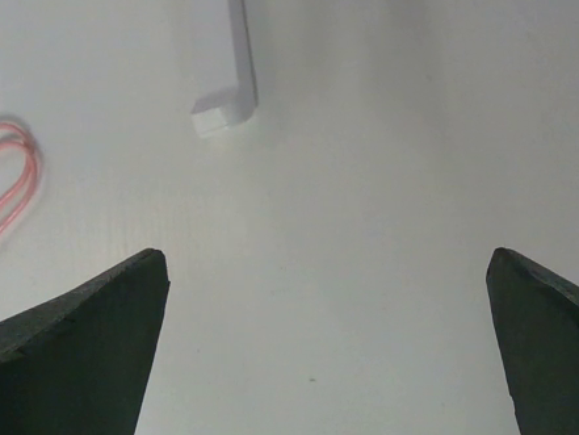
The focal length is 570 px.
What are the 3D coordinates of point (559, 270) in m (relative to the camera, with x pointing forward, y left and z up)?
(0.249, -0.123, -0.024)

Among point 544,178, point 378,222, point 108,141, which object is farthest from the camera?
point 108,141

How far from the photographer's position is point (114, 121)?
0.365 metres

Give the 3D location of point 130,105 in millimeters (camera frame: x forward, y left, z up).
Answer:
(362, 99, 71)

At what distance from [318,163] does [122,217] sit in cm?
12.6

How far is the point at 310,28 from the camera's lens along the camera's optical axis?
0.323 m

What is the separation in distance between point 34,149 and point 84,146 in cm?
4.1

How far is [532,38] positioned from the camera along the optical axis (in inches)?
10.75

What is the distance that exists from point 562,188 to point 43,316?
0.231 metres

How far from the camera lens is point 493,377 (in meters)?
0.252

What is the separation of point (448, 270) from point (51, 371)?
0.690 feet

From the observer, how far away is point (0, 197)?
389mm

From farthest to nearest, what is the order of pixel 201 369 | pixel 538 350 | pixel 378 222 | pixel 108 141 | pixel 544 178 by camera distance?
pixel 108 141
pixel 201 369
pixel 378 222
pixel 544 178
pixel 538 350

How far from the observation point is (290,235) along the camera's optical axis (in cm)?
30.3

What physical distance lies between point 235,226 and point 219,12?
4.97 inches

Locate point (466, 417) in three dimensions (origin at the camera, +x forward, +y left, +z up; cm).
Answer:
(25.3, -8.0, -9.0)

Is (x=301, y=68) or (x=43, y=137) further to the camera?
(x=43, y=137)

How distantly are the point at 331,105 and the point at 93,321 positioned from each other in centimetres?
22.5

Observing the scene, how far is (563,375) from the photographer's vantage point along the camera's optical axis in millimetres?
99

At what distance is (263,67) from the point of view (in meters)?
0.330

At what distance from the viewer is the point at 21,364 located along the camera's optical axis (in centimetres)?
8.2

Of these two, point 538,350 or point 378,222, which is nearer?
point 538,350
